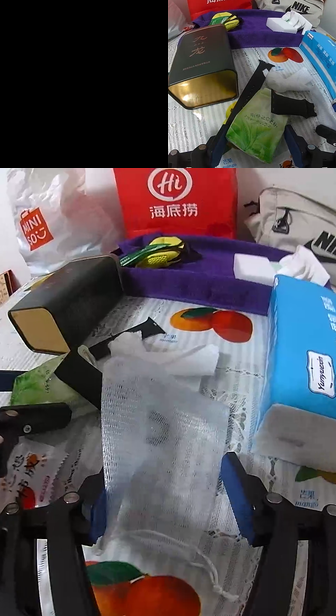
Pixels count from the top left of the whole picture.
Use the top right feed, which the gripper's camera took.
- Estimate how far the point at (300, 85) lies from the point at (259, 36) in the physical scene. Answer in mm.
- Approx. 126 mm
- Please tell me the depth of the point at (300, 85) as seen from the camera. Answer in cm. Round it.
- Approx. 16 cm
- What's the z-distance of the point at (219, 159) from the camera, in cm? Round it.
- Approx. 7 cm
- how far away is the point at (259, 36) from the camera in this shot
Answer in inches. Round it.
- Approx. 8 in
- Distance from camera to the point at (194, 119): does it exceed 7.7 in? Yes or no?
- No
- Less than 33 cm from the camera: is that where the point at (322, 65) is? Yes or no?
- Yes
